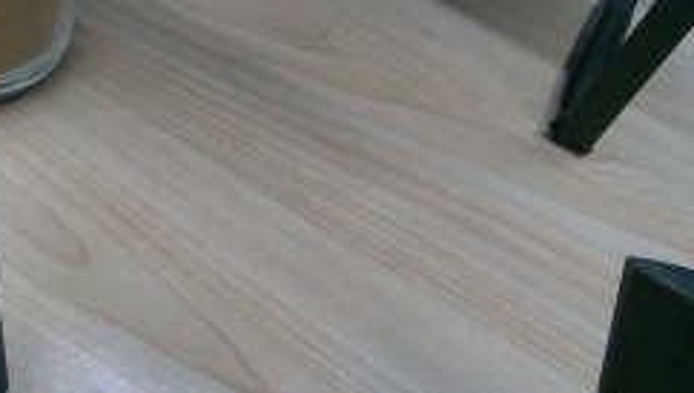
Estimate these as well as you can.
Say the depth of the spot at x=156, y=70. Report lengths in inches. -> 8.2 in
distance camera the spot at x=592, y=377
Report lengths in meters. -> 0.180 m
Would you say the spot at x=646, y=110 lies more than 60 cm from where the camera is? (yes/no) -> no
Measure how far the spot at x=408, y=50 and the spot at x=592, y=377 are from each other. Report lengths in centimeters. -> 15.0 cm
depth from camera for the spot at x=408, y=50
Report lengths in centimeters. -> 27.2 cm
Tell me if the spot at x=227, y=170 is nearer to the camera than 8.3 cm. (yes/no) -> no
